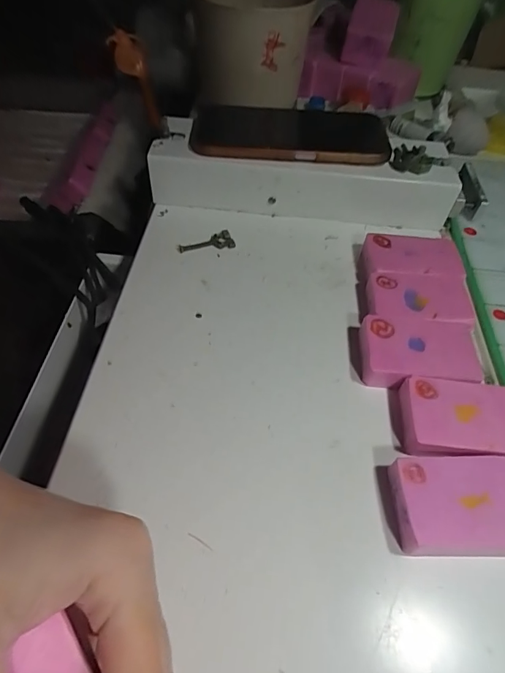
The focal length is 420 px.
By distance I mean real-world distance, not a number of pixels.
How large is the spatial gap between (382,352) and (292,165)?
176 millimetres

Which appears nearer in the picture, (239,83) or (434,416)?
(434,416)

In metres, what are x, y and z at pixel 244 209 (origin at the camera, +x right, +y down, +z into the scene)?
(-0.007, -0.112, 0.372)

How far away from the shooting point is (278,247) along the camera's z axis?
34.5 centimetres

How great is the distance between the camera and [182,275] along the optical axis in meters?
0.324

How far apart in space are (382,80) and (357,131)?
0.096 metres

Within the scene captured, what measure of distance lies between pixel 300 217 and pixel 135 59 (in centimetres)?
50.4

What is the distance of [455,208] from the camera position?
363 millimetres

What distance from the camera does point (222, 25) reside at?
1.299ft

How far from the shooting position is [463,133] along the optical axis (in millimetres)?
457

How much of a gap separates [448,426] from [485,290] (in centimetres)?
14.2

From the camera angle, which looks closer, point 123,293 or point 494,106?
point 123,293

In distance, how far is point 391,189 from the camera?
35.0cm

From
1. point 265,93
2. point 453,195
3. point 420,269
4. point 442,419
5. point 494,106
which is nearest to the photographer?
point 442,419

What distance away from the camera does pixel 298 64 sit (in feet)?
1.322

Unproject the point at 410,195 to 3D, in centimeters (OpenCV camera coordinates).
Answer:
(13.2, -11.8, 35.5)

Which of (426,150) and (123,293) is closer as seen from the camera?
(123,293)

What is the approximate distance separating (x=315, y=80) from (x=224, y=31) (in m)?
0.110

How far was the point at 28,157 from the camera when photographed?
0.609 meters

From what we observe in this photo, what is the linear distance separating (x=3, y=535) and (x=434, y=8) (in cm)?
64.0

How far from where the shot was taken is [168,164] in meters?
0.347

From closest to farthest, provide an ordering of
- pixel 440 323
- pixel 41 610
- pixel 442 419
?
pixel 41 610, pixel 442 419, pixel 440 323

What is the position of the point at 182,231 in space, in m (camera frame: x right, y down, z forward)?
(-0.060, -0.089, 0.360)
